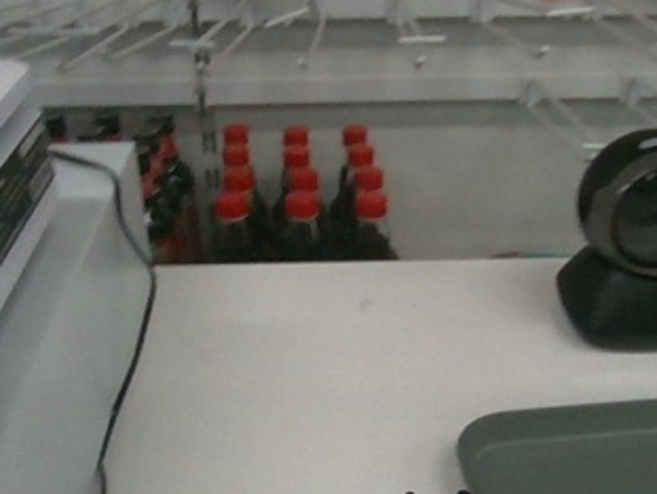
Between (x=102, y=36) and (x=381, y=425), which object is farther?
(x=102, y=36)

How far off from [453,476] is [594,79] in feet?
2.409

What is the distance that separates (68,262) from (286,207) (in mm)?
428

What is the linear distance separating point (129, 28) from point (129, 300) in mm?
562

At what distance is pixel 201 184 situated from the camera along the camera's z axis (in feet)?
3.516

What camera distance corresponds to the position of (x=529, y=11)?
1.000 metres

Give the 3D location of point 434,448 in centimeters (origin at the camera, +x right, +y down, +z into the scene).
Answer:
(5.9, 11.2, 46.3)

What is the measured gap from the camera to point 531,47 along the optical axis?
102.7cm

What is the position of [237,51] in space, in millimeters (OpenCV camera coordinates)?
(-105, -227, 1025)

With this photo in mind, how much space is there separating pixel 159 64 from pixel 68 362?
0.693 meters

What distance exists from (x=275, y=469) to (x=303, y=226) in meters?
0.419

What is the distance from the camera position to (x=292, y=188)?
2.921 feet

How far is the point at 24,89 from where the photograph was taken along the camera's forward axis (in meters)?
0.406

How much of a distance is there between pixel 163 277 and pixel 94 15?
1.542 ft

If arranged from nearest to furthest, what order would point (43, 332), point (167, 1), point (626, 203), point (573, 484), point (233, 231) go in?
point (43, 332), point (573, 484), point (626, 203), point (233, 231), point (167, 1)

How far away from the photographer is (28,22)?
991 mm

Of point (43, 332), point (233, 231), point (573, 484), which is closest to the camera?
point (43, 332)

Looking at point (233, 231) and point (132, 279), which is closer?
point (132, 279)

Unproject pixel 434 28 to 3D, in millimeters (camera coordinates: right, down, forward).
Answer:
(125, -255, 1020)

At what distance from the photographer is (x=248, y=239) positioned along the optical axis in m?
0.858

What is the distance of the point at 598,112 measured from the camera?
3.515ft

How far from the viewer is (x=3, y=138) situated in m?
0.377

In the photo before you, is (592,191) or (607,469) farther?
(592,191)
